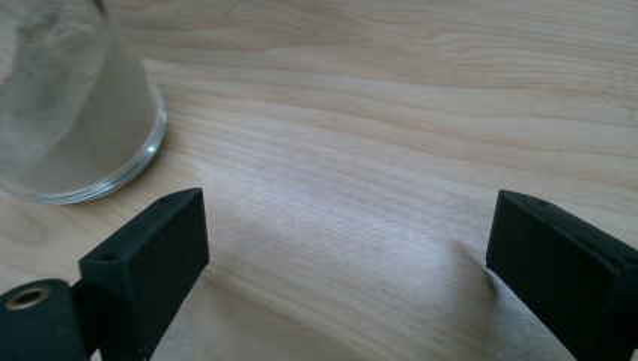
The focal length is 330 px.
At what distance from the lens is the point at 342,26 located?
138 mm

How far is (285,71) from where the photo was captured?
0.411 feet

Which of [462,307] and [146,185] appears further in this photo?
[146,185]

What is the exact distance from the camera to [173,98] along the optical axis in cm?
12.1

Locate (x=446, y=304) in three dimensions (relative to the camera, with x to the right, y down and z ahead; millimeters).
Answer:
(31, 30, 79)

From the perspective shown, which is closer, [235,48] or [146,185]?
[146,185]

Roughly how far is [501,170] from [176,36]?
0.138 meters

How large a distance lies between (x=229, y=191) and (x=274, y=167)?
16 millimetres

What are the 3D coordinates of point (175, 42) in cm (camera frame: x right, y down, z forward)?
(-6.1, -5.9, 13.9)

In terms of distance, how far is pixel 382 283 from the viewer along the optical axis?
0.270ft

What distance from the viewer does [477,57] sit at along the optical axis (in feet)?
0.399

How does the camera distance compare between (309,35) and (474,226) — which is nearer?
(474,226)

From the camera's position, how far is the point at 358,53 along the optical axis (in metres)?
0.128

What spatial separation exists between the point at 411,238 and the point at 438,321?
2.1cm

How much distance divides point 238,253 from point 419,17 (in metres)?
0.119

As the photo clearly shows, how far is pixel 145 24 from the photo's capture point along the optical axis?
147 mm

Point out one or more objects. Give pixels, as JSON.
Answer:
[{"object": "jar", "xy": [68, 106]}]

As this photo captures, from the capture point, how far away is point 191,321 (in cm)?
8.0
